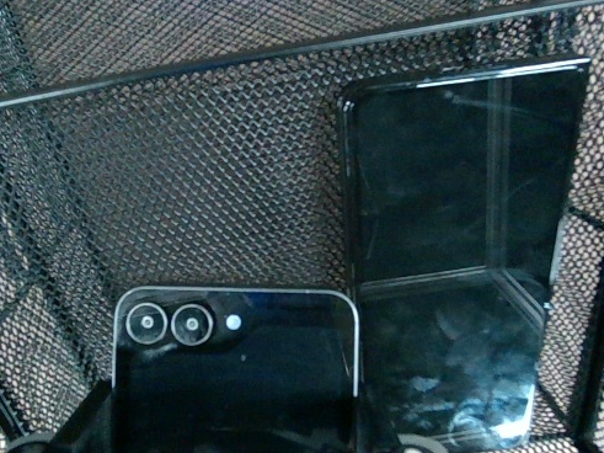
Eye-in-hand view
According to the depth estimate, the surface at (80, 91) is 4.1 in from the camera.
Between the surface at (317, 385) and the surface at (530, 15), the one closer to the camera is the surface at (530, 15).
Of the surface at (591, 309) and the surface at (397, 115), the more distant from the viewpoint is the surface at (591, 309).
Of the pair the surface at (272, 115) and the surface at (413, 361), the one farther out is the surface at (272, 115).
